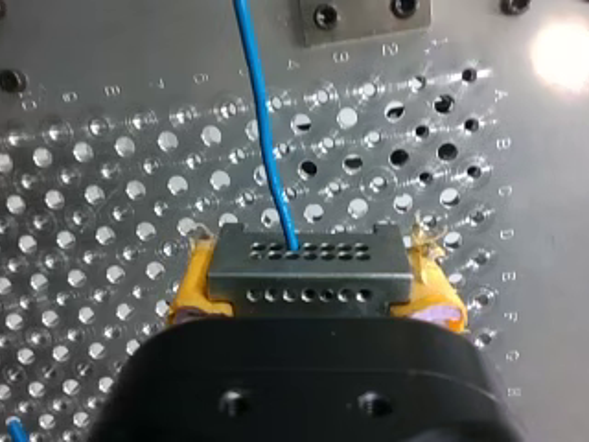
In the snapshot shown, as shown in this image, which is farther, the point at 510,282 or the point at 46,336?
the point at 46,336

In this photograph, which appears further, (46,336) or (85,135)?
(46,336)

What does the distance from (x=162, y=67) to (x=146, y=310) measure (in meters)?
0.124

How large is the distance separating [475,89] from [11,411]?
0.303 meters

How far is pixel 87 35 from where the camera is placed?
0.879 ft

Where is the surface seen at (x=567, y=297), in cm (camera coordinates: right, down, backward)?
(13.3, 3.7, -26.6)

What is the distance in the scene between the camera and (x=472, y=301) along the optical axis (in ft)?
0.899

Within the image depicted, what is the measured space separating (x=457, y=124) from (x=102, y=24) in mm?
171

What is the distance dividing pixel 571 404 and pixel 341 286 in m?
0.227

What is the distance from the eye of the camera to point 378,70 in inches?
9.93

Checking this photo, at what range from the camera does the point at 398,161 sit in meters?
0.265

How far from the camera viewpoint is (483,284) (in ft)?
0.888

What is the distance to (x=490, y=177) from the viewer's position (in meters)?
0.257

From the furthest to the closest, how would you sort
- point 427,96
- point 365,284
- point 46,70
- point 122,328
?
point 122,328 → point 46,70 → point 427,96 → point 365,284

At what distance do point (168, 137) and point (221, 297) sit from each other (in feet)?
0.563

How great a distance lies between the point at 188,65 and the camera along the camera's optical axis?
10.40 inches

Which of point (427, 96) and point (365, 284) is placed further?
point (427, 96)

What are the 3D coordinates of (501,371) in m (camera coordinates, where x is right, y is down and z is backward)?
(0.107, 0.077, -0.281)

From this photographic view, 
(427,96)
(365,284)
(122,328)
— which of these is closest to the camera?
(365,284)

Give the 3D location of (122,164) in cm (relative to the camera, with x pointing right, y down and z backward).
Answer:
(-8.6, -2.8, -28.1)

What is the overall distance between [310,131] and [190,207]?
0.233 ft

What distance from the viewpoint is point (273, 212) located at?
0.274 m

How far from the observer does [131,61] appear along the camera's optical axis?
26.8 centimetres
